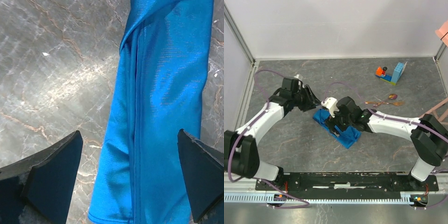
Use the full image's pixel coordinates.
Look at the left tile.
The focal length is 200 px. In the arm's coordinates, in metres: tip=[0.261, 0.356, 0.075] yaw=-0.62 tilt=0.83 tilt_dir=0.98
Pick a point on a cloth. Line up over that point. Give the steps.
Cloth: pixel (128, 135)
Going straight down, the gripper lands at: (131, 126)
Offset right in the picture: about -0.003 m
Offset up in the picture: about -0.010 m
Picture right, in the arm's axes = (cos(yaw), sin(yaw)) = (cos(-0.62), sin(-0.62)) = (0.814, -0.581)
Picture up, in the arm's axes = (-sin(yaw), cos(yaw)) = (0.581, 0.814)
Move = offset right * picture right + offset up * picture up = -0.003 * (0.814, -0.581) + (-0.010) * (0.581, 0.814) = (-0.008, -0.006) m
New position = tip + move = (0.261, 0.356) + (-0.008, -0.006) = (0.253, 0.350) m
Distance to move = sqrt((-0.008)^2 + (-0.006)^2) = 0.010 m
Already lined up (within 0.02 m)? 0.010 < 0.02, so yes
